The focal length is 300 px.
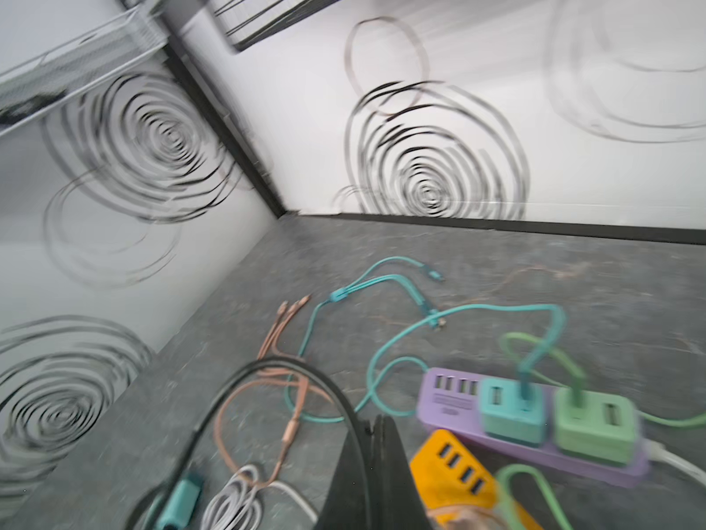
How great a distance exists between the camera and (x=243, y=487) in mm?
328

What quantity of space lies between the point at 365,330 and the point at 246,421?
0.182 metres

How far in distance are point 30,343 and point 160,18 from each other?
55.8 cm

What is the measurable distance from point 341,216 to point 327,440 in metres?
0.424

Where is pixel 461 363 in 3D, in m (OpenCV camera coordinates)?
(0.116, 0.098, 0.307)

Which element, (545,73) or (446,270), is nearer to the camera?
(545,73)

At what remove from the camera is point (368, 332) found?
0.389m

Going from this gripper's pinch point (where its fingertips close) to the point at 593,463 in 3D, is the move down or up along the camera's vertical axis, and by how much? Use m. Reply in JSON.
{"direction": "down", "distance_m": 0.077}

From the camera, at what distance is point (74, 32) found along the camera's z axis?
49.6cm

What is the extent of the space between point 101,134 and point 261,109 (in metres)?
0.272

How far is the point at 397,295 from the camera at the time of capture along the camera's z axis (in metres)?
0.408

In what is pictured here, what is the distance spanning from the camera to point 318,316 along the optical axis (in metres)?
0.449

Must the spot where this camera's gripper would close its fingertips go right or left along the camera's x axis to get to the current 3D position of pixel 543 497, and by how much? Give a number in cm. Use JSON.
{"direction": "right", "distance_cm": 13.9}

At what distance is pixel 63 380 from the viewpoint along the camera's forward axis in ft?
1.783

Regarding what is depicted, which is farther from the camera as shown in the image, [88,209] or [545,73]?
[88,209]

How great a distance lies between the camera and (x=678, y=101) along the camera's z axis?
253 millimetres

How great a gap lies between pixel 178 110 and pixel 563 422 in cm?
75.3

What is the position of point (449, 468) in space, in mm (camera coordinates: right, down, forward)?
(76, 149, 228)

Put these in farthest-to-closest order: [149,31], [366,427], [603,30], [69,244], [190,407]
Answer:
[69,244] > [149,31] > [190,407] > [603,30] > [366,427]

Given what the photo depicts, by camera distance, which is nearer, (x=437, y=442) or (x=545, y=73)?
(x=437, y=442)

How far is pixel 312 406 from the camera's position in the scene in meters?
0.356

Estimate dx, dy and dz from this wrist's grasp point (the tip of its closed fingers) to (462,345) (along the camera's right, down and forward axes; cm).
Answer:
(11.7, 3.3, 22.5)

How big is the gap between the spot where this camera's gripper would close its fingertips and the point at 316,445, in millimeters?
267

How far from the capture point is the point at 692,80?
0.240 meters

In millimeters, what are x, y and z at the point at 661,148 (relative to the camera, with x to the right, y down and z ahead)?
(313, -111, 280)

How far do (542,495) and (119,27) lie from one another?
761mm

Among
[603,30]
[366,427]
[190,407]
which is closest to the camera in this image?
[366,427]
